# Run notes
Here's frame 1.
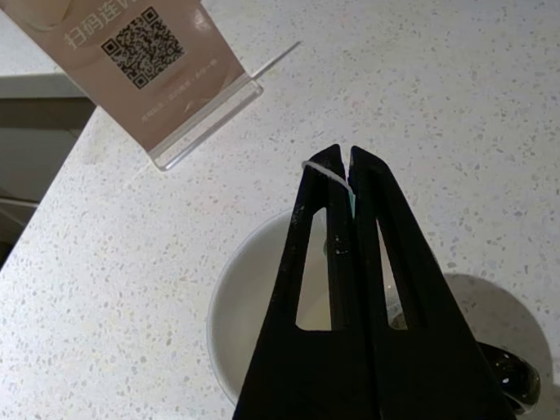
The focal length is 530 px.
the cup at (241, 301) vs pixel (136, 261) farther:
pixel (136, 261)
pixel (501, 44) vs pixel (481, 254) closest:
pixel (481, 254)
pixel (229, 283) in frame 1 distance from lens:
21.8 cm
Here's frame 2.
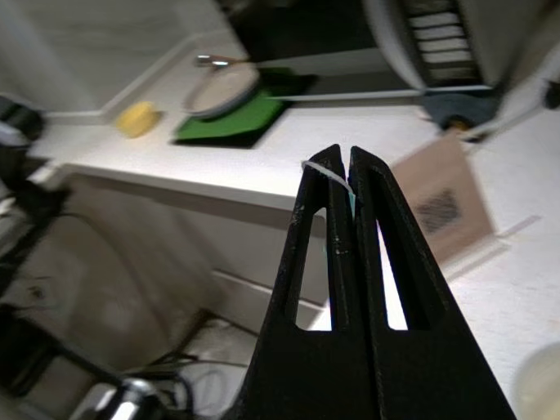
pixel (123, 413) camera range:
120.2 cm
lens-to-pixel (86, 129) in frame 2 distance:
161.6 cm
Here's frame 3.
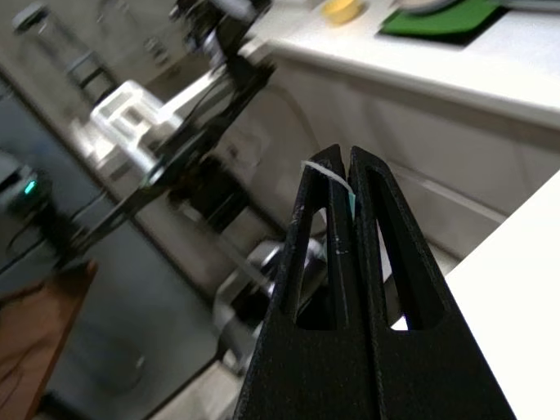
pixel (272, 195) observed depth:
185.9 cm
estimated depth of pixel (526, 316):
58.1 cm
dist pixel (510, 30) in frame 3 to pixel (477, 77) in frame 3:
13.8 cm
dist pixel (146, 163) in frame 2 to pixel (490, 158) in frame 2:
79.6 cm
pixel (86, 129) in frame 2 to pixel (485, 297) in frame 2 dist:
137.6 cm
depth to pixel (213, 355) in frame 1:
20.3 cm
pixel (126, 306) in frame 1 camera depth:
35.5 cm
